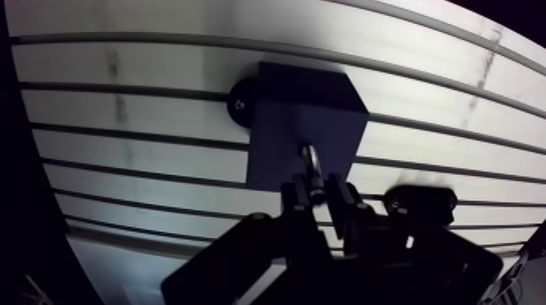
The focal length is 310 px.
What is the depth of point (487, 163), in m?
0.31
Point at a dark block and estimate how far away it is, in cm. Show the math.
Pixel: (309, 111)
Endpoints: (252, 124), (360, 138)
Span in the image = sqrt((360 - 252)^2 + (138 - 124)^2) = 109 px
Real span: about 7.3 cm
Distance from the camera = focal length * real span / span in the image = 310 * 7.3 / 109 = 20.8 cm
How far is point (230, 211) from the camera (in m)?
0.35
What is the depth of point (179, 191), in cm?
33.4
